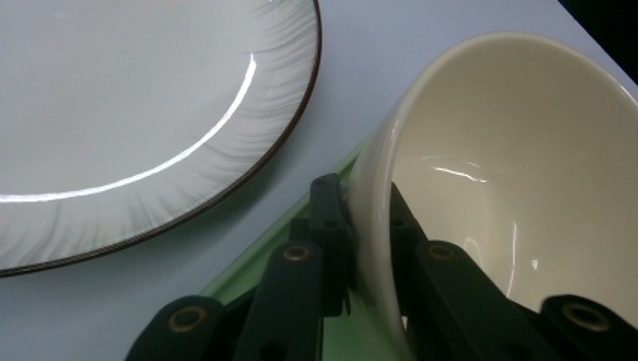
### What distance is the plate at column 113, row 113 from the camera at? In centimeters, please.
11.5 centimeters.

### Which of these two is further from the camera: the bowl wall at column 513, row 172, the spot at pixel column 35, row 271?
The bowl wall at column 513, row 172.

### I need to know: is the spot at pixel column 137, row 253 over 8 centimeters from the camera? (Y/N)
Y.

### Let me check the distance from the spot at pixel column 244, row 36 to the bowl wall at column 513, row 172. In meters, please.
0.125 meters.

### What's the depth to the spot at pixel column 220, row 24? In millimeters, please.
138 millimeters.

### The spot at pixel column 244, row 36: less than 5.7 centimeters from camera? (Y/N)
N.

